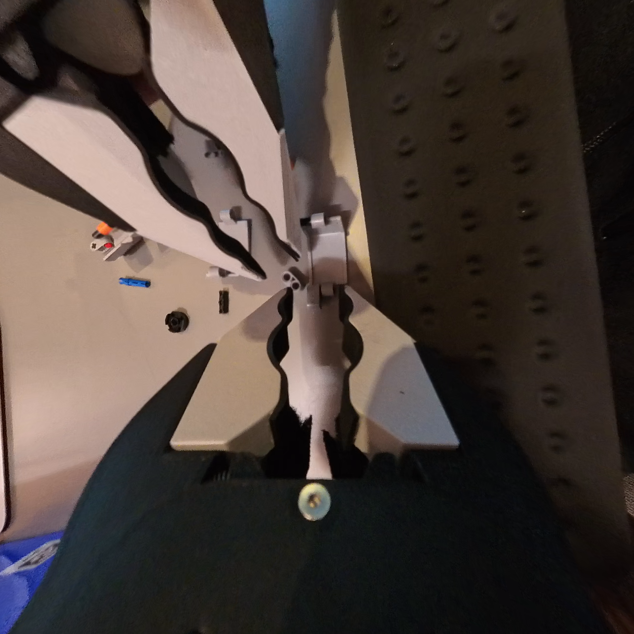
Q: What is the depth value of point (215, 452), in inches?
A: 2.4 inches
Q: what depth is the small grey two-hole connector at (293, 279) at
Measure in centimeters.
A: 16.7 centimeters
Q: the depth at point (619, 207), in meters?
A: 0.112 meters
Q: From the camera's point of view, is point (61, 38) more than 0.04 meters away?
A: yes
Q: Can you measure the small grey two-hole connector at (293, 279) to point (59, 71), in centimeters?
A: 11.8 centimeters
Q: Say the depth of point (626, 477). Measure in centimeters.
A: 14.7 centimeters
